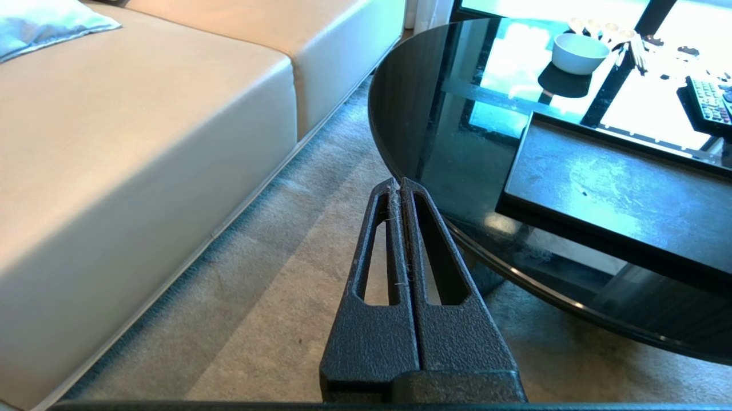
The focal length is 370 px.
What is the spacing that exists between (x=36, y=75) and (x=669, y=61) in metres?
1.36

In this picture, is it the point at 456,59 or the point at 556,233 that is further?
the point at 456,59

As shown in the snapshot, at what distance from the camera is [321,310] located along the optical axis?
89.2 cm

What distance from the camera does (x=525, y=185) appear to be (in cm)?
55.6

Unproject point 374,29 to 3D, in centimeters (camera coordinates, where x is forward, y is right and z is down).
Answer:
(133.1, 3.9, -65.7)

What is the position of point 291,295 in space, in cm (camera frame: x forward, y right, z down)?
(91.5, -17.6, 19.7)

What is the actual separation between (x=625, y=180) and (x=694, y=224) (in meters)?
0.10

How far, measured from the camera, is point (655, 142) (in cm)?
66.6

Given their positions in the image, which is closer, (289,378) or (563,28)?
(289,378)

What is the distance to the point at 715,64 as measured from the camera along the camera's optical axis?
0.89 meters

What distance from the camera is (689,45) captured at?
94.7 centimetres

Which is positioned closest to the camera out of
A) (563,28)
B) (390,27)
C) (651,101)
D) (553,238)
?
(553,238)

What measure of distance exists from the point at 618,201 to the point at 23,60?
1096 mm

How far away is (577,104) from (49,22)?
3.575 feet

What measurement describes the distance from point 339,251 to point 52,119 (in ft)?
2.13

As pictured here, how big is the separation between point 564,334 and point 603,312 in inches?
19.62

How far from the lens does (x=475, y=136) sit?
0.65 m

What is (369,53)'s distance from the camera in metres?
1.36

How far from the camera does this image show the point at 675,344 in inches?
16.10

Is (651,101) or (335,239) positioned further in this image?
(335,239)

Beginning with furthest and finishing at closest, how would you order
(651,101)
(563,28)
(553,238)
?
(563,28) > (651,101) > (553,238)

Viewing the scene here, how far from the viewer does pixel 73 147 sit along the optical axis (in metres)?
0.59

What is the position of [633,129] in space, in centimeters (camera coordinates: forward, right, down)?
(69.3, 50.2, -16.0)
